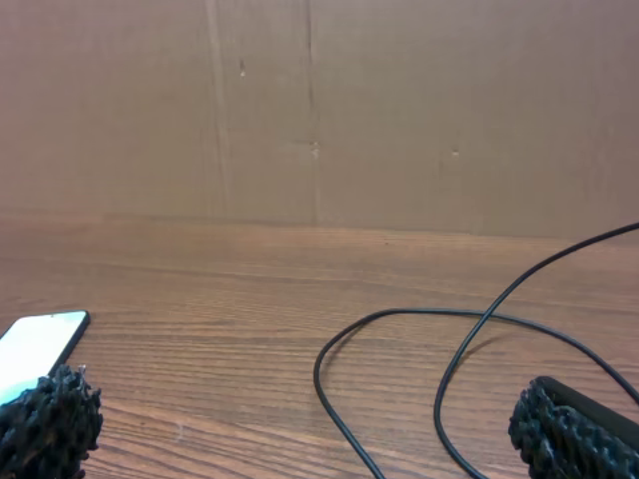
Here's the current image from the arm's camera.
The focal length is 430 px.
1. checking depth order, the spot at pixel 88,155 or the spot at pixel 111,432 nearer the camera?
the spot at pixel 111,432
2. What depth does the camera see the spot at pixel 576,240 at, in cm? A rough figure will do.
about 57cm
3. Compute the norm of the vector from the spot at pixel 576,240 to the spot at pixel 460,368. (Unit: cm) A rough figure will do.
about 32cm
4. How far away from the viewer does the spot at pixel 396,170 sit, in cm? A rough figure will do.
about 60cm
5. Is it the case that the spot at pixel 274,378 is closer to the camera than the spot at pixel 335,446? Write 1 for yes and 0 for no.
0
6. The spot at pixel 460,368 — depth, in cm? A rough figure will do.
about 37cm
